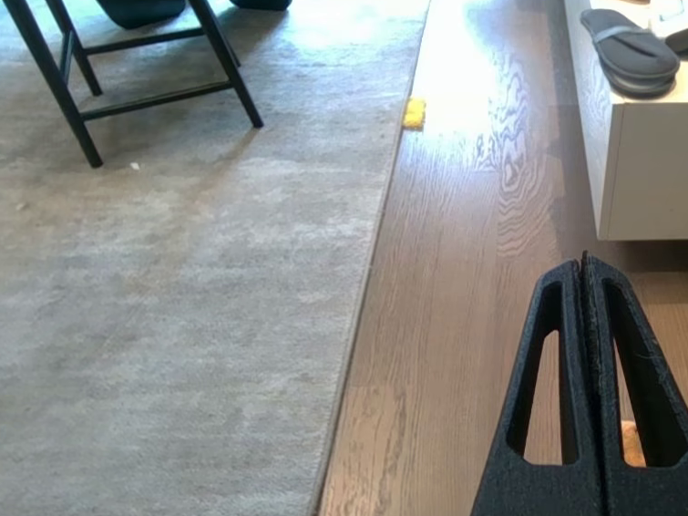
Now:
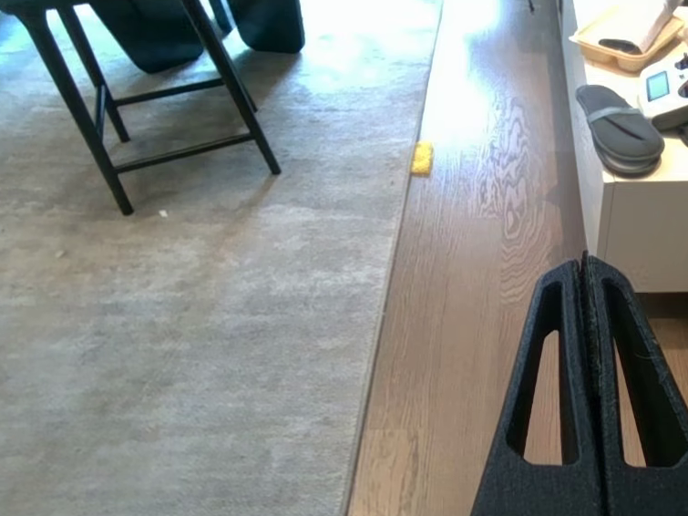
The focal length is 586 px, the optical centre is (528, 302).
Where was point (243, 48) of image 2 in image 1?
[228, 6]
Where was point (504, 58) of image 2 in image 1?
[502, 17]
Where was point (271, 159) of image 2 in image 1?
[253, 112]
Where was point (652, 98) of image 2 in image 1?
[664, 18]
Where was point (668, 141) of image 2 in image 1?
[683, 63]
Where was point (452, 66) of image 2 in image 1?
[448, 23]
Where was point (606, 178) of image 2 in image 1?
[615, 100]
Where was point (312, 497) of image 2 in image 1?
[286, 458]
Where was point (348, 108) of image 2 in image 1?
[337, 63]
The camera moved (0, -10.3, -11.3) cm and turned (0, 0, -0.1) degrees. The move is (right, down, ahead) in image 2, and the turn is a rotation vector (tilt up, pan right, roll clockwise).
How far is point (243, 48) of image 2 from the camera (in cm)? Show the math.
Same point in image 1: (228, 6)
Lens distortion: small
Without the rotation = (228, 6) rotated by (0, 0, 0.1) degrees = (229, 5)
Parallax in y = 5 − 48 = -43 px
Pixels from centre = 5 − 302 = -297 px
Depth = (focal length × move down − pixels from centre × move ahead) ÷ parallax = (586 × (-10.3) − (-297) × (-11.3)) ÷ (-43) = (-6035.8 − 3356.1) ÷ (-43) = -9391.9 ÷ (-43) = 218.4 cm
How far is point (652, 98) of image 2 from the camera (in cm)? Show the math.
Same point in image 1: (664, 18)
Lens distortion: small
Without the rotation = (664, 18) rotated by (0, 0, 0.1) degrees = (664, 18)
Parallax in y = 18 − 98 = -80 px
Pixels from centre = 18 − 302 = -284 px
Depth = (focal length × move down − pixels from centre × move ahead) ÷ parallax = (586 × (-10.3) − (-284) × (-11.3)) ÷ (-80) = (-6035.8 − 3209.2) ÷ (-80) = -9245 ÷ (-80) = 115.6 cm
